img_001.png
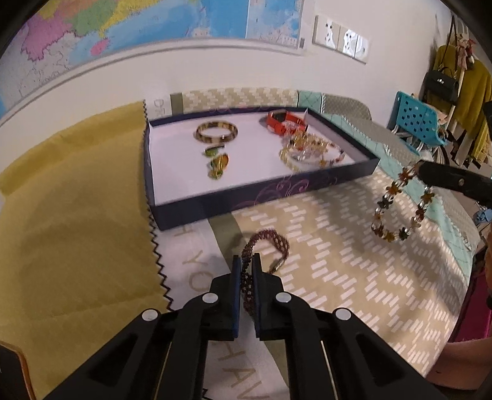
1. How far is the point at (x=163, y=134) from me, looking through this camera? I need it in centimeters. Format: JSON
{"answer_cm": 26.1}
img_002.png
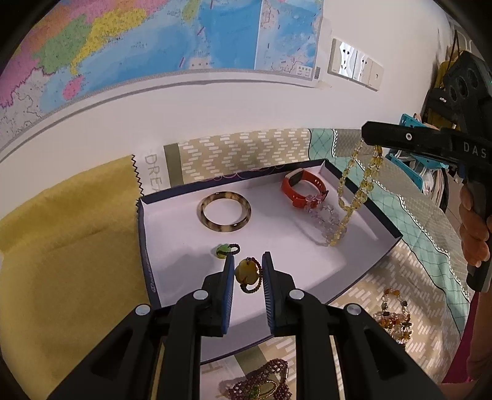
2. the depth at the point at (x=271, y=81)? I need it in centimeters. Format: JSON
{"answer_cm": 26.6}
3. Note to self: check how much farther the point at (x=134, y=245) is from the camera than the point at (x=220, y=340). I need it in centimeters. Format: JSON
{"answer_cm": 5.5}
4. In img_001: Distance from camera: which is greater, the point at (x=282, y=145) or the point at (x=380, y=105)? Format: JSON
{"answer": "point at (x=380, y=105)"}
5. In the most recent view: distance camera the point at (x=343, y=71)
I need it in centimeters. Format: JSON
{"answer_cm": 29.4}
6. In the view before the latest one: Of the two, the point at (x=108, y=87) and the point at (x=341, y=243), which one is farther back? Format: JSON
{"answer": "point at (x=108, y=87)"}
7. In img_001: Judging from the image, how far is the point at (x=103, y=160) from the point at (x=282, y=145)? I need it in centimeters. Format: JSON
{"answer_cm": 27.0}
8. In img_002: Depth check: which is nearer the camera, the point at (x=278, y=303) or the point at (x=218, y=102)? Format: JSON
{"answer": "point at (x=278, y=303)"}
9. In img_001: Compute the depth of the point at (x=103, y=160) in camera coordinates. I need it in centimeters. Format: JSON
{"answer_cm": 22.5}
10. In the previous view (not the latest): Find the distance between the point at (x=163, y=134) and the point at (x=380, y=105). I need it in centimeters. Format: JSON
{"answer_cm": 80.8}
